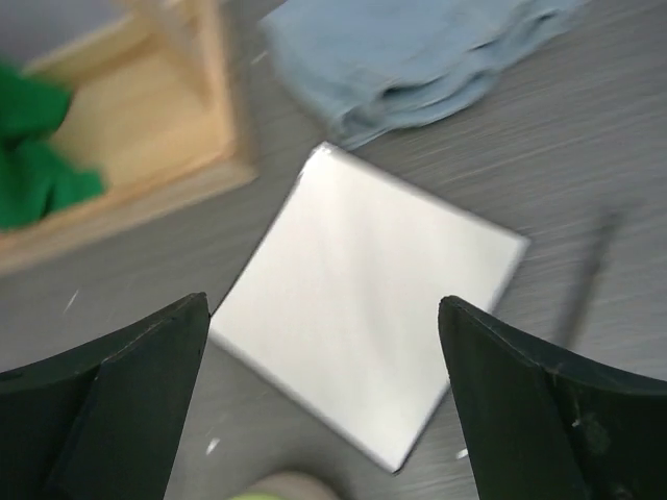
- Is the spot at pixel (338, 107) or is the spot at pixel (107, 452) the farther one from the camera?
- The spot at pixel (338, 107) lies farther out.
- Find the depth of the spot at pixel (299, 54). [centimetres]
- The spot at pixel (299, 54) sits about 42.6 centimetres away.
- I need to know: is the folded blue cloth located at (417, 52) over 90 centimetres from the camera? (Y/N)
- N.
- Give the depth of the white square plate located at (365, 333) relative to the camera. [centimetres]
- The camera is 35.4 centimetres from the white square plate located at (365, 333).
